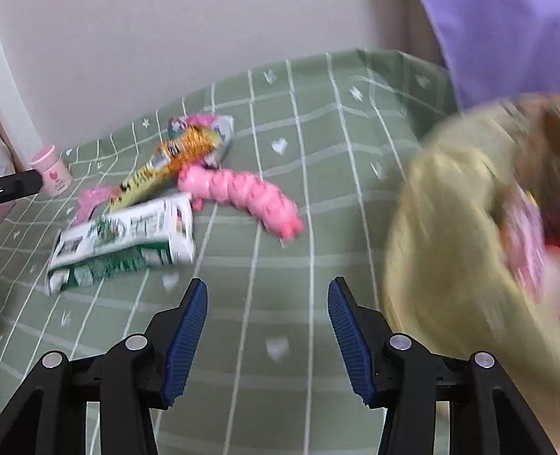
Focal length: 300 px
Seen from the camera, the spot at (414, 211) lies at a depth of 15.3 centimeters.
When the spot at (392, 301) and the spot at (373, 252) are compared by camera distance, the farther is the spot at (373, 252).
Compared with the spot at (466, 372), the spot at (277, 345) is farther from the lens by 12.2 centimeters.
The camera's distance to the spot at (313, 259) comes out to 23.3 centimeters.
The direct distance between the spot at (313, 259) and the spot at (392, 301) works out to 9.3 centimeters.
